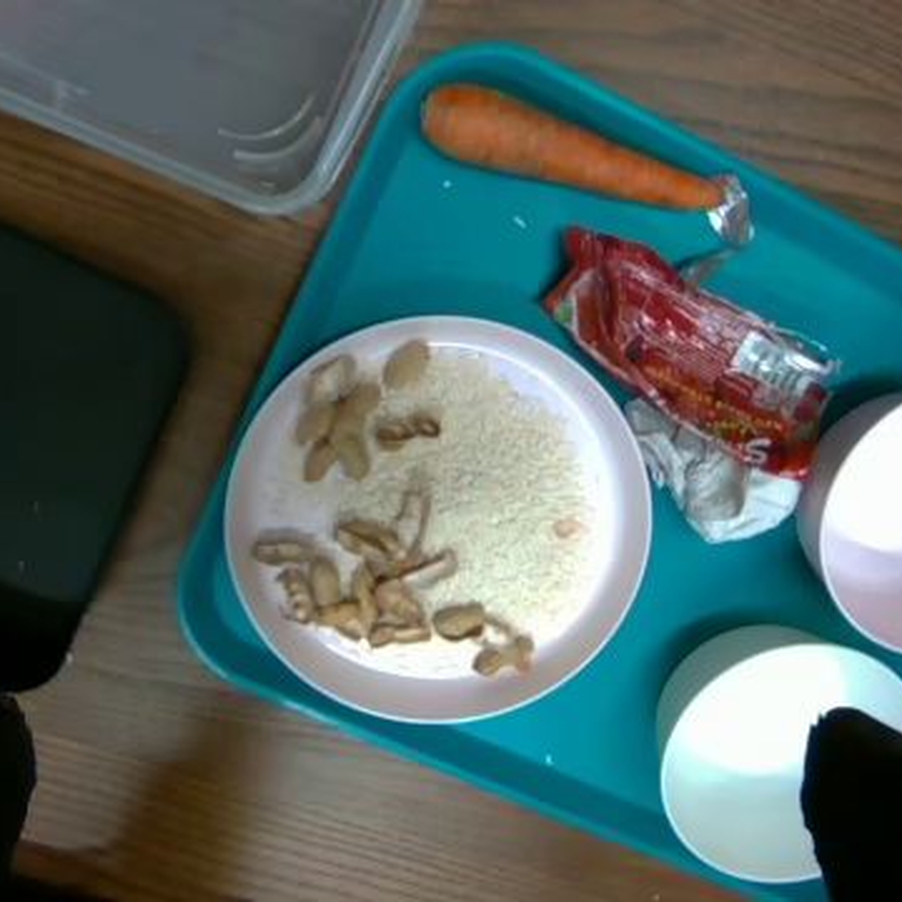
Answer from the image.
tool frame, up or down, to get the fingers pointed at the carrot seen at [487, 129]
up
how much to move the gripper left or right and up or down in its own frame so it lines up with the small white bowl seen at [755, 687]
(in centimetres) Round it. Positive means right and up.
16, -19
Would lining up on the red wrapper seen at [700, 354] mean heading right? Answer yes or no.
yes
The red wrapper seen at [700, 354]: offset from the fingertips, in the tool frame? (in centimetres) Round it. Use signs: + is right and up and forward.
12, -4, 26
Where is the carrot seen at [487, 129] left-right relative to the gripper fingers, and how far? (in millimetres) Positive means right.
26
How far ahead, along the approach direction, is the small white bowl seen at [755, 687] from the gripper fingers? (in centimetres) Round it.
22
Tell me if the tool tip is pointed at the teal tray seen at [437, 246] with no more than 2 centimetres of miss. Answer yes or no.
yes
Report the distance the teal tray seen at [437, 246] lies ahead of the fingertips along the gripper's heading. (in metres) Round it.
0.28
